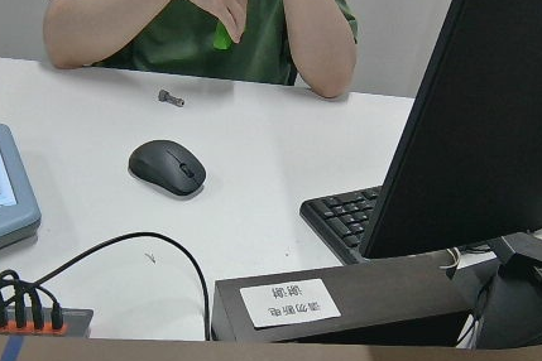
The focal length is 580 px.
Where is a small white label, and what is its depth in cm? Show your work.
Pixel: (297, 302)
Edges: (246, 309), (330, 297)
Apparent size = √((330 - 246)² + (309 - 297)²) = 85 px
Actual size ≈ 7.8 cm
Depth = focal length × actual size / apparent size = 580 × 7.8 / 85 = 53.2 cm
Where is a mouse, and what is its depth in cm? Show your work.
Pixel: (162, 163)
Edges: (135, 150), (203, 180)
Apparent size = √((203 - 135)² + (180 - 150)²) = 74 px
Actual size ≈ 9.6 cm
Depth = focal length × actual size / apparent size = 580 × 9.6 / 74 = 75.2 cm
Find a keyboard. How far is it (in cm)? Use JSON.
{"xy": [339, 217], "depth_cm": 71.1}
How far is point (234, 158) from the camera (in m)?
0.817
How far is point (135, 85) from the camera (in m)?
0.944
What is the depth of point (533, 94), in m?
0.408
